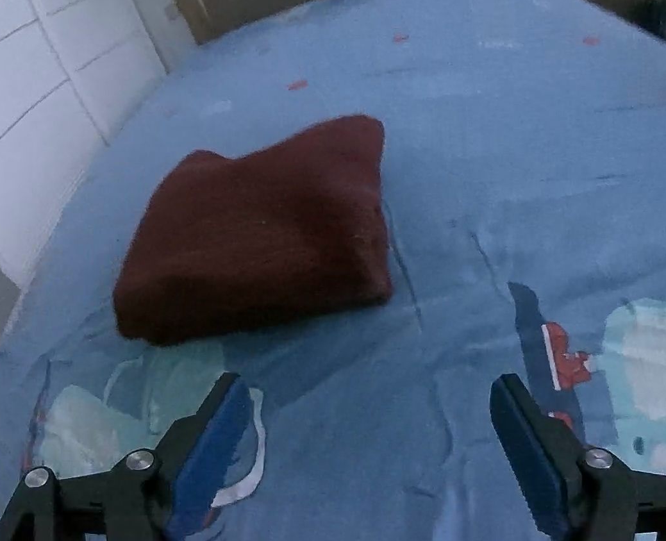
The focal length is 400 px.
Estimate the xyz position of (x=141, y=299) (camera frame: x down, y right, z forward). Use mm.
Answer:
(24, -160, 301)

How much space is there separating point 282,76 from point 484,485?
0.741 metres

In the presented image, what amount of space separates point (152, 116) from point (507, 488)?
100.2cm

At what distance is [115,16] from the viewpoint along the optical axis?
1.289 metres

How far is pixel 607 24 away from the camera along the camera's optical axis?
1.755 ft

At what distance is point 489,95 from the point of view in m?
0.435

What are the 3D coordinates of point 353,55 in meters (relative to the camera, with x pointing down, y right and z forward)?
(-0.408, 0.031, 0.673)

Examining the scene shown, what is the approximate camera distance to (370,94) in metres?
0.522

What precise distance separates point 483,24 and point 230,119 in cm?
52.5

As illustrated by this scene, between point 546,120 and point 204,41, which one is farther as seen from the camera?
point 204,41

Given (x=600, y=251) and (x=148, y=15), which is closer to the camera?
(x=600, y=251)

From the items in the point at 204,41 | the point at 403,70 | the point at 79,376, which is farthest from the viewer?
the point at 204,41

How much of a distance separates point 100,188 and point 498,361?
73.0 cm

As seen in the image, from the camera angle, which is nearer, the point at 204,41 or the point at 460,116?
the point at 460,116

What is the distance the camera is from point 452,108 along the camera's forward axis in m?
0.433

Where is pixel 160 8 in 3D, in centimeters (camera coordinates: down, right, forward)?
(-120.4, -83.5, 141.5)

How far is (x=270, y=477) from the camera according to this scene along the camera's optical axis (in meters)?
0.226

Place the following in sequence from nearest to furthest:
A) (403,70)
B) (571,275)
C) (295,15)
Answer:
(571,275)
(403,70)
(295,15)

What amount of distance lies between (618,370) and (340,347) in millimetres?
185

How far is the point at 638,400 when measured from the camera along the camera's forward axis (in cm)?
17.0

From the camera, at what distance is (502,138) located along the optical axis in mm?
364

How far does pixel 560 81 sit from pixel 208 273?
0.482 metres

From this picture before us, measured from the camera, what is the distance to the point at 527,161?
0.330 m
